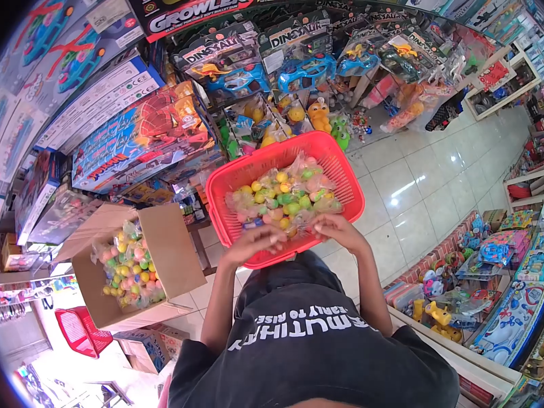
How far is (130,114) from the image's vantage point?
0.39m

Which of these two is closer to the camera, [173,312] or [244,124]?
[173,312]

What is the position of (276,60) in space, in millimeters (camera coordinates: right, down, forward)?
(4, -319, 387)

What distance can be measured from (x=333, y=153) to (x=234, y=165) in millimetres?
290

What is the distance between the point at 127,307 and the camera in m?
0.65

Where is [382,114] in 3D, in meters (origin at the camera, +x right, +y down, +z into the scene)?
(0.898, -0.744, 1.437)

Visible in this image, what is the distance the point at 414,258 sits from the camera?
133.5 centimetres

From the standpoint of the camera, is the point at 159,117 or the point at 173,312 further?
the point at 173,312

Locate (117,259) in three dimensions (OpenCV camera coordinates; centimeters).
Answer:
(-65.0, 22.8, 67.5)

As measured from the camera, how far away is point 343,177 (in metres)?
0.61

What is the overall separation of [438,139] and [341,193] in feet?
5.76

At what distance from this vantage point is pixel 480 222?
1.23 m

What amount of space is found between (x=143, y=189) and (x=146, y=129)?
0.37 m

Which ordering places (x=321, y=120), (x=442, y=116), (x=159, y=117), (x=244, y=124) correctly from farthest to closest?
(x=442, y=116) > (x=321, y=120) > (x=244, y=124) > (x=159, y=117)

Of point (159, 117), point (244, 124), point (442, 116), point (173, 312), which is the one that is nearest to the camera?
point (159, 117)

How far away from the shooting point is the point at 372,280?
0.40m

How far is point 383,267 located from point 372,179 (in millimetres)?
658

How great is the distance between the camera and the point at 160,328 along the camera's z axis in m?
1.26

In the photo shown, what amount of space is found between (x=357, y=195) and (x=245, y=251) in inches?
13.95

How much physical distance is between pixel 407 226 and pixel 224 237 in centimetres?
146.3

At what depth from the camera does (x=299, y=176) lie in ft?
2.11

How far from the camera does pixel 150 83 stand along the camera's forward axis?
35.4 centimetres

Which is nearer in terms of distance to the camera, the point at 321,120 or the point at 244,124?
the point at 244,124
